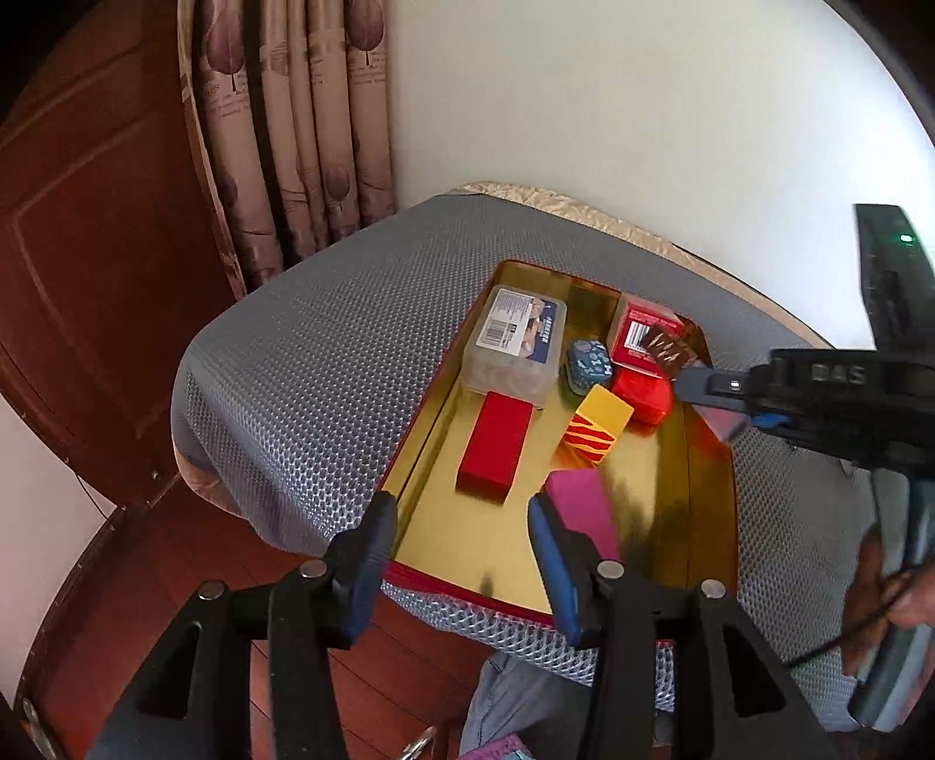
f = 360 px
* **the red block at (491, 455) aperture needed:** 30 mm
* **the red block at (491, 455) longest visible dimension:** 64 mm
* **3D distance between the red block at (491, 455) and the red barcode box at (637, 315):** 138 mm
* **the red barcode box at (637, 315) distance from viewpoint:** 219 mm
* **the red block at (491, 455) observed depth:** 199 mm
